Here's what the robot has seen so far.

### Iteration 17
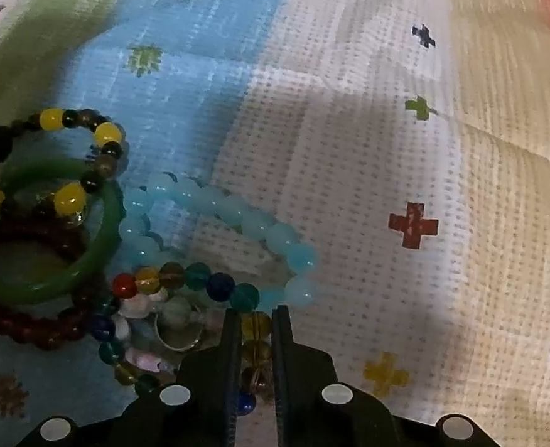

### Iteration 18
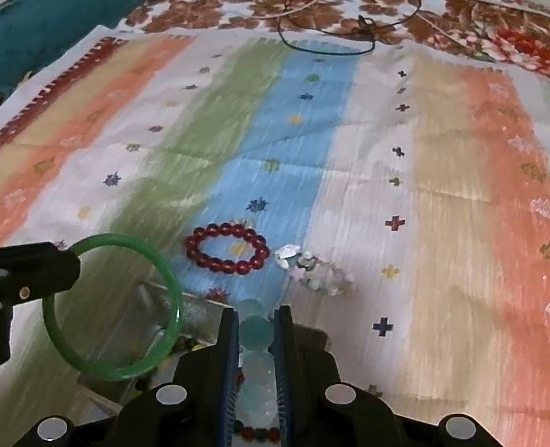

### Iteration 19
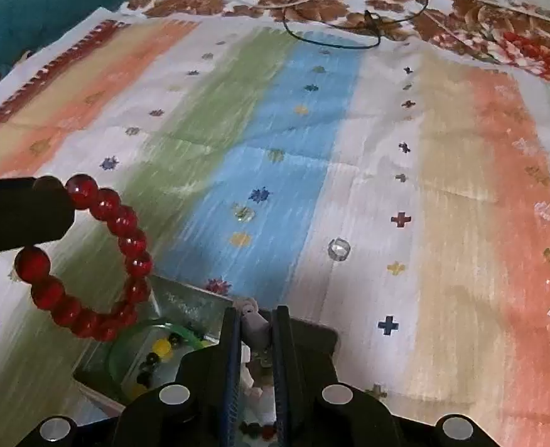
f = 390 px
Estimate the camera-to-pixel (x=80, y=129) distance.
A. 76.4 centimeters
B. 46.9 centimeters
B
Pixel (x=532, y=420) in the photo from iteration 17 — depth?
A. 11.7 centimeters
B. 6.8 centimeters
A
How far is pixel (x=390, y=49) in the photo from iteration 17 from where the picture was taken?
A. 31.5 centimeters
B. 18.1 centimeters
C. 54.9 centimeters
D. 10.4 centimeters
B
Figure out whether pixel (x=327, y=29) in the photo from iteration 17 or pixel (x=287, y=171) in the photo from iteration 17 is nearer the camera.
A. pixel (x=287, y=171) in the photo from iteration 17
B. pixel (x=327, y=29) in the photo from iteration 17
A
